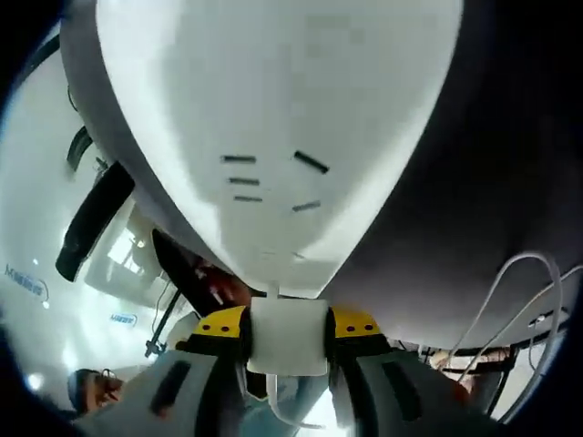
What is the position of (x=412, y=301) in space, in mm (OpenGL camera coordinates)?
(127, -88, -159)

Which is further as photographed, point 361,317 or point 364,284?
point 364,284

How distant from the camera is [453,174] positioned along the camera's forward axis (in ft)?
0.177

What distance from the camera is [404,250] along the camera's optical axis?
10.5 centimetres

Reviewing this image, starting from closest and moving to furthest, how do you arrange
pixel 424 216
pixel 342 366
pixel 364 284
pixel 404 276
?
pixel 342 366 → pixel 424 216 → pixel 404 276 → pixel 364 284

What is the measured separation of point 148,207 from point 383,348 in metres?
0.431

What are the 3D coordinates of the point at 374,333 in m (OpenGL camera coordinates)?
(0.038, -0.052, -0.070)

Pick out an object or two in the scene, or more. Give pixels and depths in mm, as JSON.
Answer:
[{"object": "white power strip", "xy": [289, 337], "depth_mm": 85}]

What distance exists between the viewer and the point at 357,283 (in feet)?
0.572

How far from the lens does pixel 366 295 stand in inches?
7.64

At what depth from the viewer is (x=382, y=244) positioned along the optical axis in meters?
0.110

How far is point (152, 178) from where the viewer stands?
7.55 inches

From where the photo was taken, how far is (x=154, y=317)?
90.0 centimetres

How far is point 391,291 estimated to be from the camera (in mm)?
159

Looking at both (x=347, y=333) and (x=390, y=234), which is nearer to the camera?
(x=347, y=333)

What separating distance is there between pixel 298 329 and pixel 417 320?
23.7cm

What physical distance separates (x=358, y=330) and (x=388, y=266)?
0.069 meters

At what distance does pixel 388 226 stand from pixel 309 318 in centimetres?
6.5
